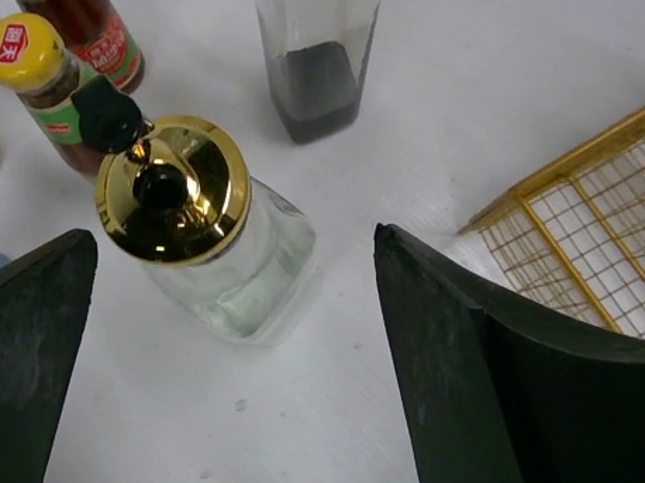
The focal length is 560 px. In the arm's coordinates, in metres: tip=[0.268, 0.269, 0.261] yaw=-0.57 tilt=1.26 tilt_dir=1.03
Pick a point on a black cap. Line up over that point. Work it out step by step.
Black cap: pixel (111, 120)
Where the gripper would land: (234, 239)
Gap right in the image ≈ -0.008 m
Gap up in the image ≈ 0.000 m
Image right, in the arm's axes = (cos(yaw), sin(yaw)) = (cos(-0.57), sin(-0.57)) = (0.842, -0.540)
Image up, in the arm's axes = (-sin(yaw), cos(yaw)) = (0.540, 0.842)
Move = gap right × image right + gap up × image up = -0.008 × (0.842, -0.540) + 0.000 × (0.540, 0.842) = (-0.007, 0.004) m
Goal = tip + move = (0.268, 0.269) + (-0.007, 0.004) = (0.261, 0.273) m
Length of the move = √((-0.007)² + 0.004²) = 0.008 m
Lined up before the move (within 0.02 m)? 0.008 < 0.02, so yes
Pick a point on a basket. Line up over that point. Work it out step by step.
Basket: pixel (593, 237)
Where the gripper would land: (234, 239)
Gap right in the image ≈ 0.204 m
Gap up in the image ≈ 0.052 m
Image right, in the arm's axes = (cos(yaw), sin(yaw)) = (cos(-0.57), sin(-0.57)) = (0.842, -0.540)
Image up, in the arm's axes = (-sin(yaw), cos(yaw)) = (0.540, 0.842)
Move = gap right × image right + gap up × image up = 0.204 × (0.842, -0.540) + 0.052 × (0.540, 0.842) = (0.200, -0.066) m
Goal = tip + move = (0.268, 0.269) + (0.200, -0.066) = (0.468, 0.203) m
Length of the move = √(0.200² + (-0.066)²) = 0.211 m
Lined up before the move (within 0.02 m)? 0.211 ≥ 0.02, so no
